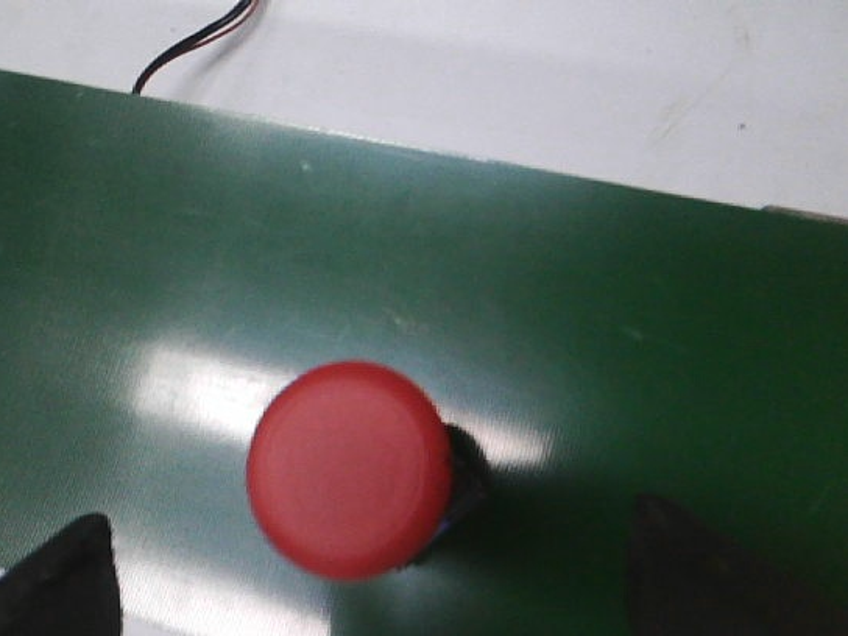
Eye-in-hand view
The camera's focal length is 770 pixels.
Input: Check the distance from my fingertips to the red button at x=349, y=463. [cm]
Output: The separation between the fingertips and the red button at x=349, y=463 measures 1.9 cm.
